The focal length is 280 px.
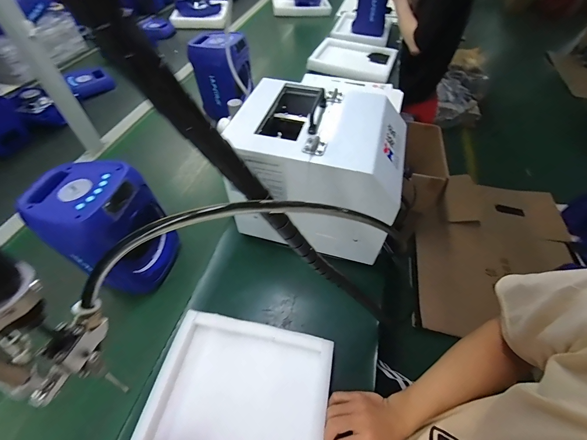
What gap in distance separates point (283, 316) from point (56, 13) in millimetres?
1780

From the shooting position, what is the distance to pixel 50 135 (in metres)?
1.265

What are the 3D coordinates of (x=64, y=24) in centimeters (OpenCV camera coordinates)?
(-105.5, -90.2, 128.6)

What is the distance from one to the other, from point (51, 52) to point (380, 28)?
158.2cm

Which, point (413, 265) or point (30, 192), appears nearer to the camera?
point (30, 192)

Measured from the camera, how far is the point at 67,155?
132.3 centimetres

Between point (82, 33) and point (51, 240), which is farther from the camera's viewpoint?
point (82, 33)

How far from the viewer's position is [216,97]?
37.93 inches

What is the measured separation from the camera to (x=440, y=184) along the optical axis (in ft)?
4.057

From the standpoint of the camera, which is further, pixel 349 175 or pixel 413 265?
pixel 413 265

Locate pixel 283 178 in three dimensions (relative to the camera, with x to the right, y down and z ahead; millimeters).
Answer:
(-19, -74, 498)

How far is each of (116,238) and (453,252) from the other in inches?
61.78

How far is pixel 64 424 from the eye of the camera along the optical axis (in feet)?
1.713

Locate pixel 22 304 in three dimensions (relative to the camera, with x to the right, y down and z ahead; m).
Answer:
(-0.147, 0.045, 0.150)

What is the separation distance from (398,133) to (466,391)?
45.7cm

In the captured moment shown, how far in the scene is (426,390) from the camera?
456mm

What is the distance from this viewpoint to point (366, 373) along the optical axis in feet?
1.688

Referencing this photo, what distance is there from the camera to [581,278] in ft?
0.891

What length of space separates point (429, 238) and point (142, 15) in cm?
213.9

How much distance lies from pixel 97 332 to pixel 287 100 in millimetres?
555

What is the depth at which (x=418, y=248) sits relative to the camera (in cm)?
142.6

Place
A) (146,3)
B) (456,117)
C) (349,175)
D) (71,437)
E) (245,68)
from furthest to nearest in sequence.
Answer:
(456,117)
(146,3)
(245,68)
(71,437)
(349,175)

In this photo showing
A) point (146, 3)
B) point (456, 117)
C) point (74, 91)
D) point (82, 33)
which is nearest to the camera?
point (74, 91)
